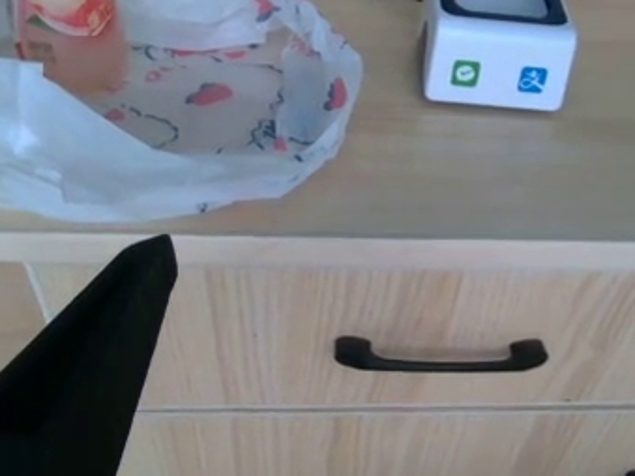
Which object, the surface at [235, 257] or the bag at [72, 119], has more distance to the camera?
the surface at [235, 257]

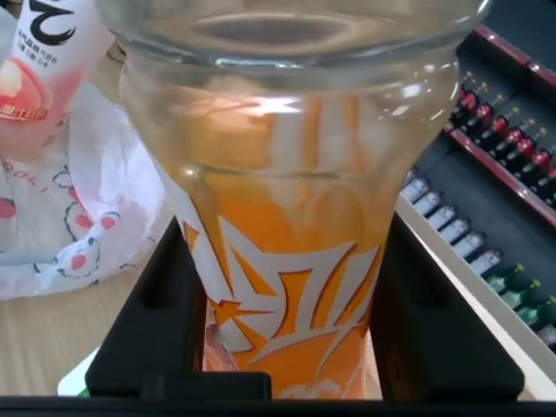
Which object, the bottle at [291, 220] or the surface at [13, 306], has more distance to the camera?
the surface at [13, 306]

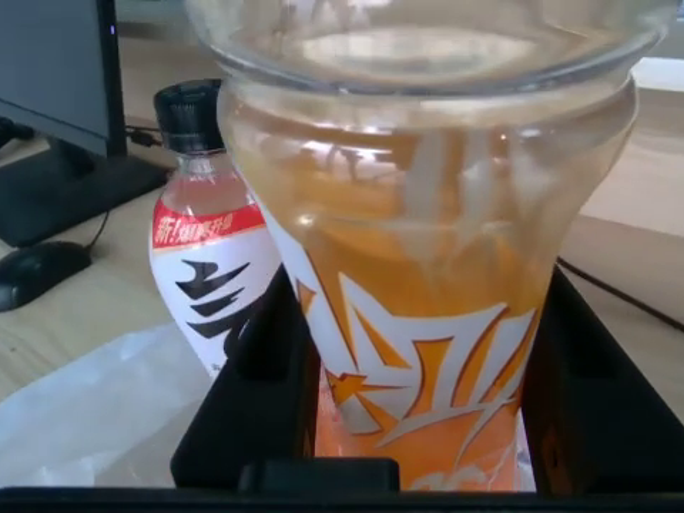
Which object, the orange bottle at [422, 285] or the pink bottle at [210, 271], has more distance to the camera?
the pink bottle

